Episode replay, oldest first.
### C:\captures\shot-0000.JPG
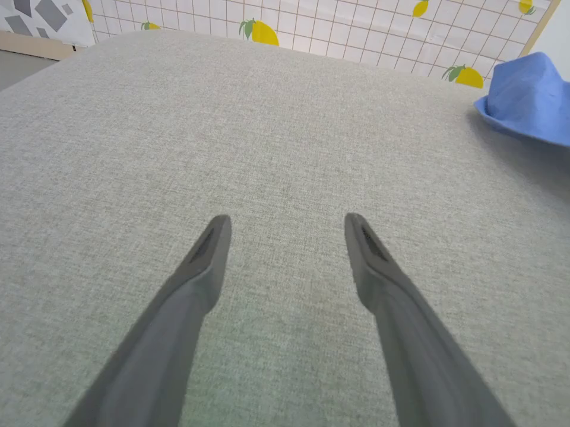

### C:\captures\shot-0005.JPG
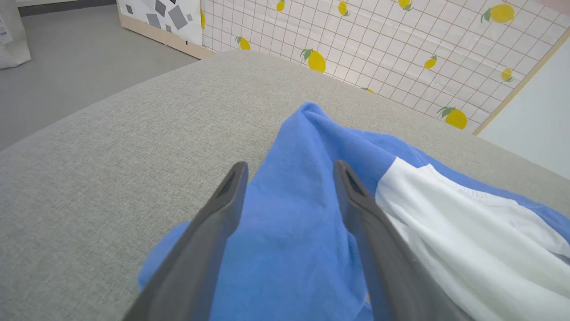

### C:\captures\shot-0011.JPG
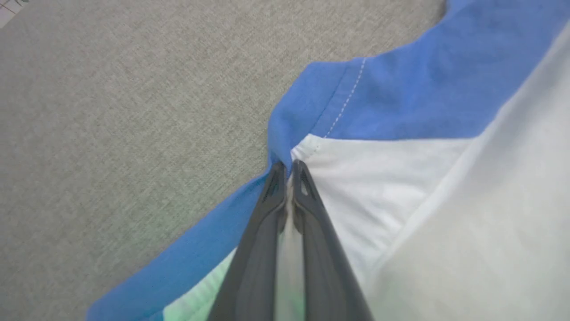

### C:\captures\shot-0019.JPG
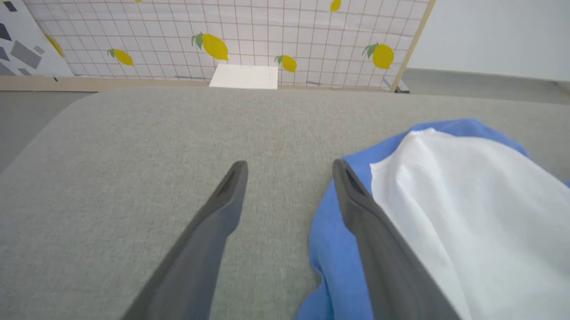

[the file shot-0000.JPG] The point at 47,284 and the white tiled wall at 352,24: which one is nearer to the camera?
The point at 47,284
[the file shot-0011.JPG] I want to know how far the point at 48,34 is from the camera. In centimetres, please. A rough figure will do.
12 cm
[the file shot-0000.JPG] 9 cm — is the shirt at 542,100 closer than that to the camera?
No
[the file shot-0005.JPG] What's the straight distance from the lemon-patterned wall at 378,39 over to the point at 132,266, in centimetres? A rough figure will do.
89 cm
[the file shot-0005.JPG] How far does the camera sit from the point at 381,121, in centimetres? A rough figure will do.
30 cm
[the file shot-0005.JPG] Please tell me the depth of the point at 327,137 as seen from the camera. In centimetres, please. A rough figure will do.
18 cm
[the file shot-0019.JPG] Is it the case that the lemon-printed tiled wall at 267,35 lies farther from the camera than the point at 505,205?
Yes
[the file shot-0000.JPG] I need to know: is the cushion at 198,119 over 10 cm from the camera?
Yes
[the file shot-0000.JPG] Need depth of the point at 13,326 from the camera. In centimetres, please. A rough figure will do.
11 cm
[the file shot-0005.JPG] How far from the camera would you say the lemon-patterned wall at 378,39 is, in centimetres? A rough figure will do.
76 cm
